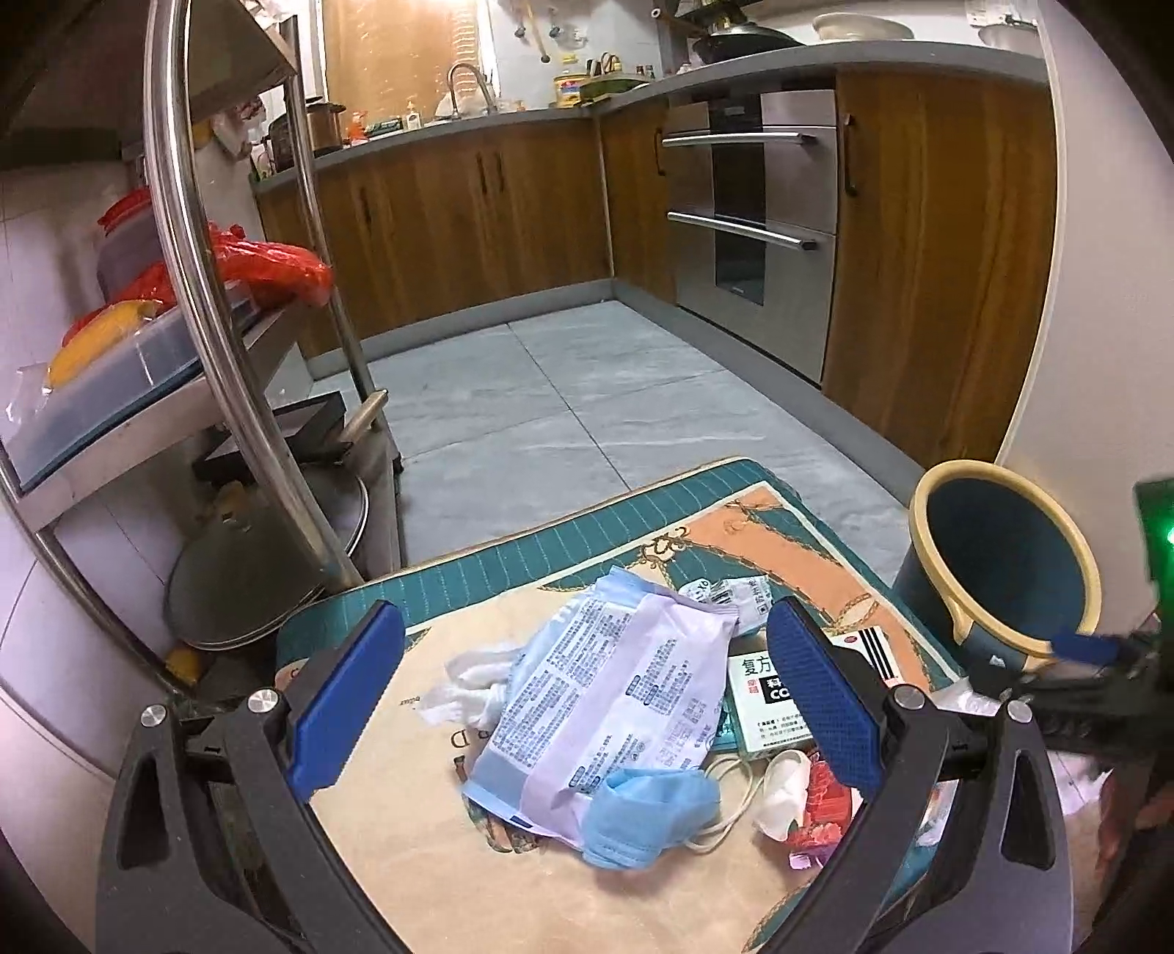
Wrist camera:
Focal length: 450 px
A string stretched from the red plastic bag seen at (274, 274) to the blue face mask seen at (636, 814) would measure 53.6 cm.
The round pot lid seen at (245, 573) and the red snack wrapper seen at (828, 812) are 57.8 cm apart.
